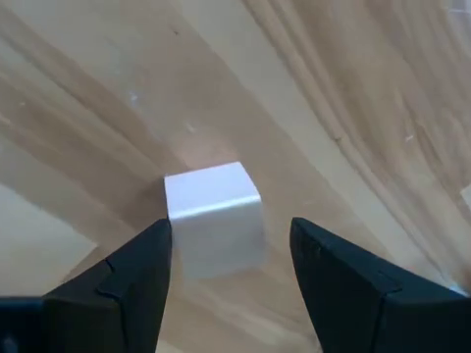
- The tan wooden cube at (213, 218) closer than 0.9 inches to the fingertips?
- yep
